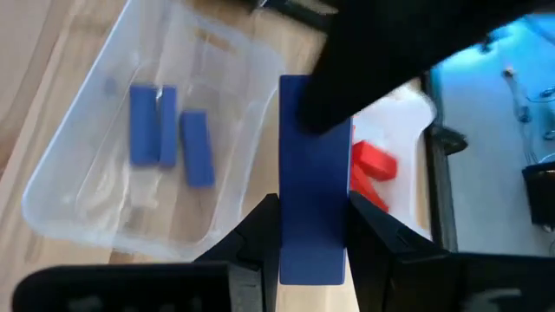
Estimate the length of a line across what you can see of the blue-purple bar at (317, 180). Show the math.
Actual size ≈ 2.3 cm
Edge pixels: (279, 180), (349, 180)
Size in pixels = 349 − 279 = 70 px
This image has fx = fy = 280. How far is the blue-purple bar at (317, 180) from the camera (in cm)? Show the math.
Depth = focal length × actual size ÷ size in pixels = 280 × 2.3 ÷ 70 = 9.2 cm
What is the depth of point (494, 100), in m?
2.472
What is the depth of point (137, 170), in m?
0.264
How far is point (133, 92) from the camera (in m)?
0.261
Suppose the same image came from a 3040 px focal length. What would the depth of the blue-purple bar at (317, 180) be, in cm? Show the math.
Depth = focal length × actual size ÷ size in pixels = 3040 × 2.3 ÷ 70 = 99.9 cm
